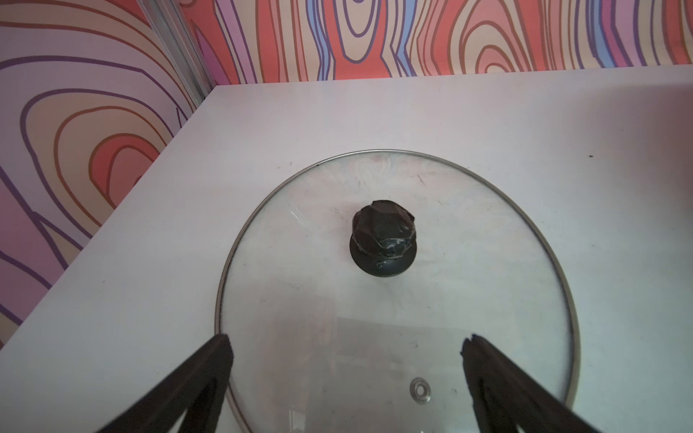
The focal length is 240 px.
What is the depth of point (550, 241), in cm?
18.8
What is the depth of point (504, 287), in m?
0.17
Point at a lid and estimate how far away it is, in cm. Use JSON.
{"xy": [347, 340], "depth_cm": 15.7}
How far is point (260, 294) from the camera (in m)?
0.18
